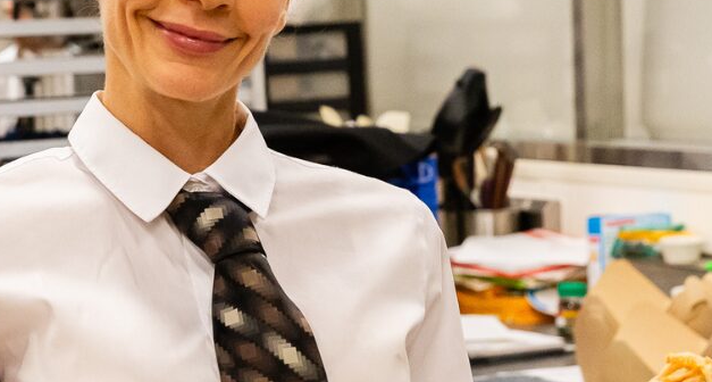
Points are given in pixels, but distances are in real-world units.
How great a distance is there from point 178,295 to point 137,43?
207 mm

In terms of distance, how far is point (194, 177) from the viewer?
1.36 meters

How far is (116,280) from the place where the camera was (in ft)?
4.21

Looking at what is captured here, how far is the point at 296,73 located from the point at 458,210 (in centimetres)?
131

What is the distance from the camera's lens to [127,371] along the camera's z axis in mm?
1243

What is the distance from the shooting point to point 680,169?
403 centimetres

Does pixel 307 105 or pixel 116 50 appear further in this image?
pixel 307 105

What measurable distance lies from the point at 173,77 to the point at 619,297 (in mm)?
1619

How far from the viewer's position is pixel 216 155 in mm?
1384

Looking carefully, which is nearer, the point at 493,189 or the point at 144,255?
the point at 144,255

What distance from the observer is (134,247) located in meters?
1.31

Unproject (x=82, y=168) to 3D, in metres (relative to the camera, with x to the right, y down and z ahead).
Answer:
(-0.23, -0.02, 1.33)

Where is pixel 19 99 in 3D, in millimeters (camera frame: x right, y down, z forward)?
(-759, -206, 3593)

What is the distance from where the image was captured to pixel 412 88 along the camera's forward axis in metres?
5.80

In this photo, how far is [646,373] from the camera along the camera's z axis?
2534mm

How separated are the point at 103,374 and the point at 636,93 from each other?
11.3 ft

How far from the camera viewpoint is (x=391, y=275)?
1.39 m

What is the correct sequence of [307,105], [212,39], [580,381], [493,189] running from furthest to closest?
[307,105] → [493,189] → [580,381] → [212,39]

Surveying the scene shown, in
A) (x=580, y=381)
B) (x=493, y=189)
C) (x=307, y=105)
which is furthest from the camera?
(x=307, y=105)

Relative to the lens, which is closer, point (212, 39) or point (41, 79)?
point (212, 39)

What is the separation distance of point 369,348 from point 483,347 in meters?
1.78

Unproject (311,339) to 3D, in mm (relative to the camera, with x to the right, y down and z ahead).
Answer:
(-36, 120, 1292)

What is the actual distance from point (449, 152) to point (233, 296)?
3.05 metres
